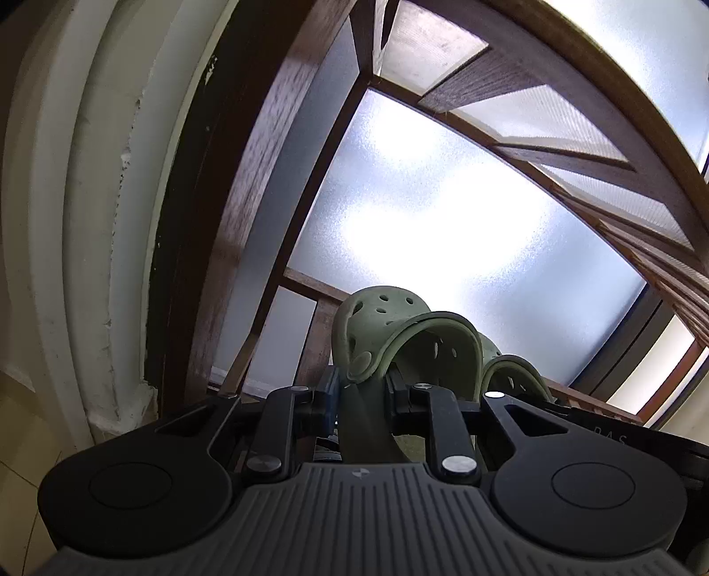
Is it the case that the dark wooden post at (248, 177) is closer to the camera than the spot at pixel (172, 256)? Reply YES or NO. YES
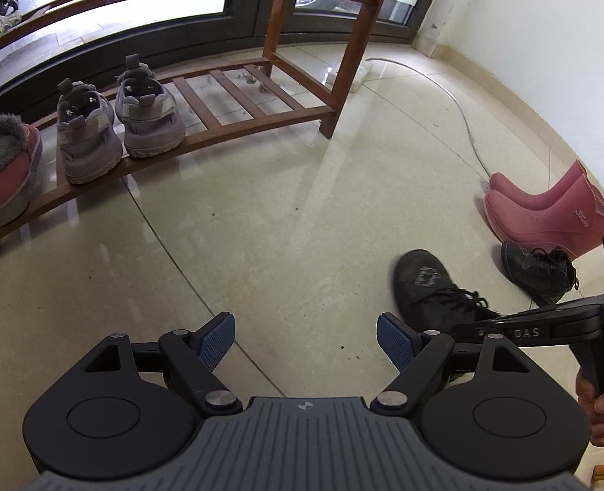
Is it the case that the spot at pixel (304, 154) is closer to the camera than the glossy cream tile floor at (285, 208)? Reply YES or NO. NO
